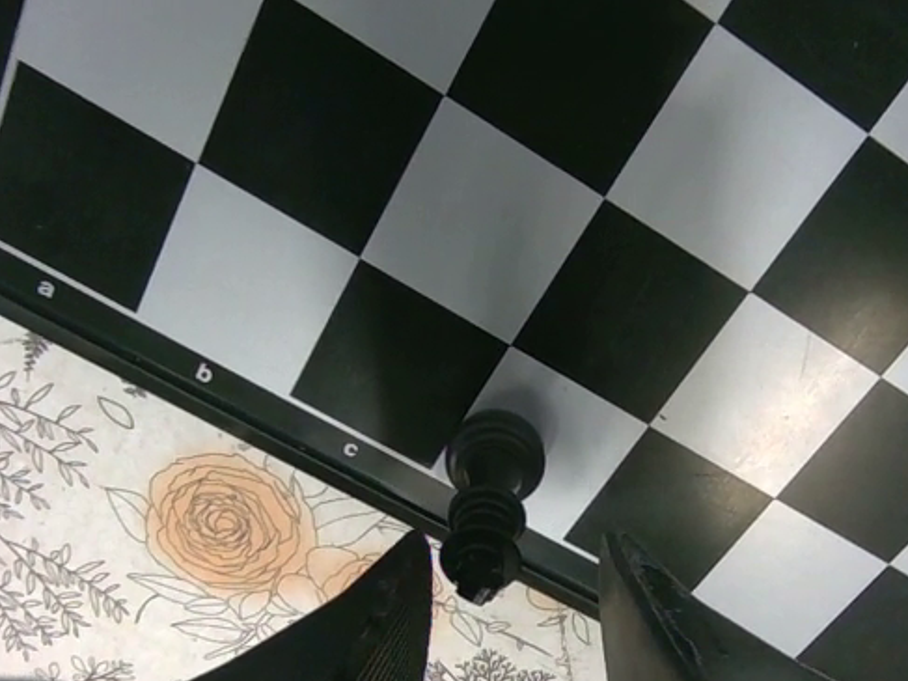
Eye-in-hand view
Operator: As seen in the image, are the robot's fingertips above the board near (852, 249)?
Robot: No.
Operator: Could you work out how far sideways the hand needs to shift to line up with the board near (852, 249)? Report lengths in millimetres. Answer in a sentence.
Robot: The lateral move that lines the hand up with the board near (852, 249) is 59 mm to the right.
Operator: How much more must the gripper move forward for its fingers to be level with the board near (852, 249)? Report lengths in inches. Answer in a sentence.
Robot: Along the tool axis, the board near (852, 249) sits beyond the tool tip by 1.4 in.
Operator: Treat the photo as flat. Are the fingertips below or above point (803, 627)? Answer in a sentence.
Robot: In the photo, the fingertips are above point (803, 627).
